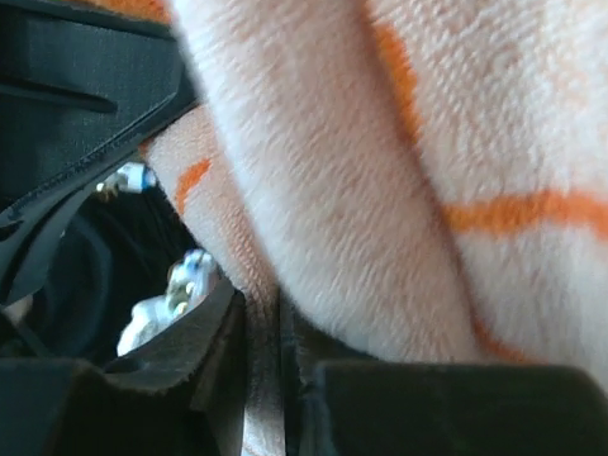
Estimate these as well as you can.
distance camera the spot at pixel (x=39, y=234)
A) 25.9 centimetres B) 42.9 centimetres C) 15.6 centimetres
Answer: C
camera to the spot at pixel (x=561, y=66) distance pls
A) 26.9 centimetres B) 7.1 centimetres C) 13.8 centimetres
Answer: B
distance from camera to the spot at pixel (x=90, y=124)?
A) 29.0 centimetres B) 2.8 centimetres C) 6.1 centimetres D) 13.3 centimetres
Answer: D
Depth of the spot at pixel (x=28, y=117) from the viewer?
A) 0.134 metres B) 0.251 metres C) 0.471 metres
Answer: A
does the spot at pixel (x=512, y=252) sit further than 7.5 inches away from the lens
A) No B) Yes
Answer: A
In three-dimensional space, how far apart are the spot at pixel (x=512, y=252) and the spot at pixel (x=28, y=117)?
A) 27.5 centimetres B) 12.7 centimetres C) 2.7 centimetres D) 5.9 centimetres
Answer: B
